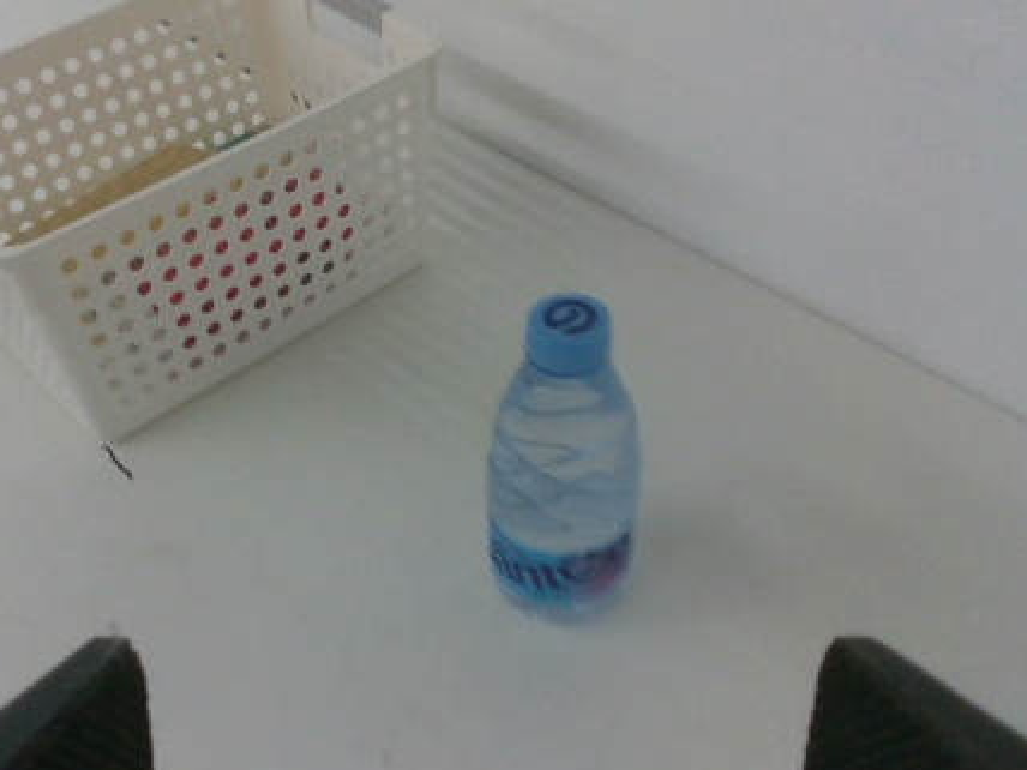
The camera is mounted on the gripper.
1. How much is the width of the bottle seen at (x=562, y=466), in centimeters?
6.0
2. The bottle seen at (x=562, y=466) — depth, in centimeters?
42.4
